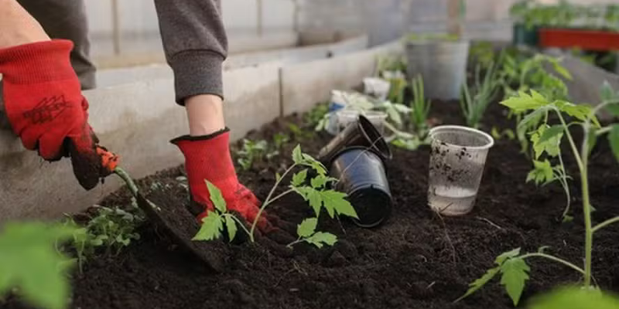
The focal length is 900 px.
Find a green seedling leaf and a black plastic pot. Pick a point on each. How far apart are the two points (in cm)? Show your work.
Green seedling leaf: at (525, 101), depth ≈ 92.0 cm
Black plastic pot: at (364, 185), depth ≈ 112.5 cm
Gap in the image plane ≈ 17.8 cm
Depth gap = 112.5 - 92.0 = 20.5 cm
Straight-line distance = √(gap in the image plane² + depth gap²) = √(17.8² + 20.5²) = 27.1 cm
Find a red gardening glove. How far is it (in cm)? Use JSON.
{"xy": [219, 174], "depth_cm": 108.8}
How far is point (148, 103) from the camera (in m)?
1.292
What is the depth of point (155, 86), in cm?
131.2
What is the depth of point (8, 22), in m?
0.991
